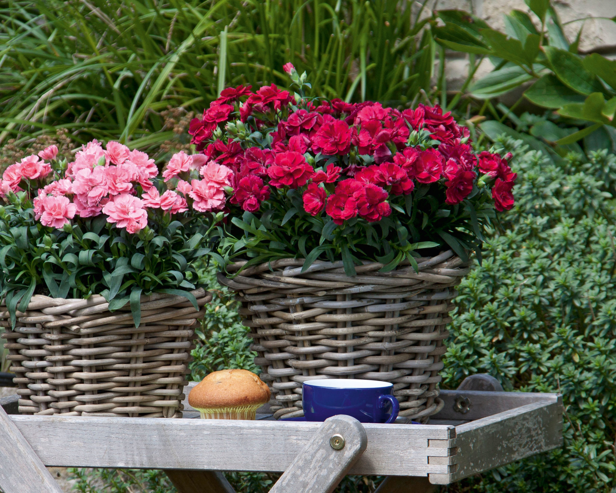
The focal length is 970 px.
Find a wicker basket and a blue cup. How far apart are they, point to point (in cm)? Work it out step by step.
Wicker basket: at (349, 326), depth ≈ 101.3 cm
Blue cup: at (350, 399), depth ≈ 94.5 cm
Gap across the image ≈ 6.5 cm
Depth gap = 101.3 - 94.5 = 6.8 cm
Total distance = √(gap across the image² + depth gap²) = √(6.5² + 6.8²) = 9.4 cm
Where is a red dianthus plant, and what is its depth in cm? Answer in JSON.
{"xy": [344, 177], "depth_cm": 102.4}
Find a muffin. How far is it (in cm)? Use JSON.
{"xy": [229, 395], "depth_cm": 99.9}
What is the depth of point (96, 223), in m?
1.00
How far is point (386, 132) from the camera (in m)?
0.99
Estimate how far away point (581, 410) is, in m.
1.36
